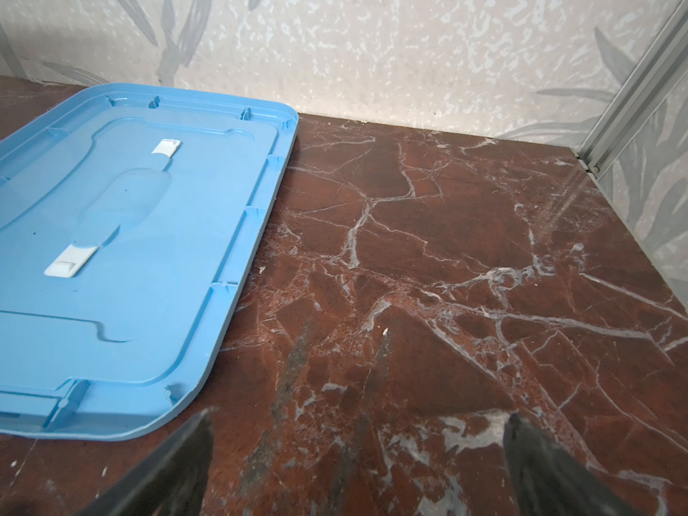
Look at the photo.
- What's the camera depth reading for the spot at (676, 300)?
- Around 231 mm.
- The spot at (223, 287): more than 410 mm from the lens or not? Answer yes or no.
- No.
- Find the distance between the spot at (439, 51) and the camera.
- Roughly 356 mm.
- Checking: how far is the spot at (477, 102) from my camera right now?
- It's about 390 mm away.
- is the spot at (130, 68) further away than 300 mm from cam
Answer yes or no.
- Yes.
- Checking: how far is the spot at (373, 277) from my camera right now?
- It's about 226 mm away.
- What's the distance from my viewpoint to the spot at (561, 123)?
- The depth is 396 mm.
